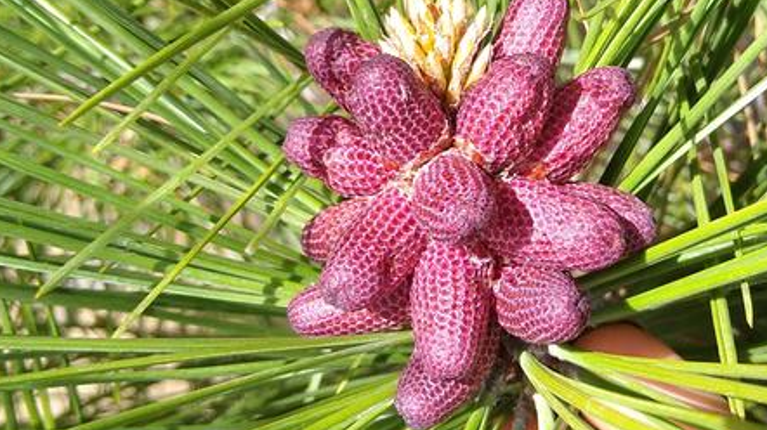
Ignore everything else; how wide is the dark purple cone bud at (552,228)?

13 mm

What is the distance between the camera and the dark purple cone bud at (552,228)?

206 mm

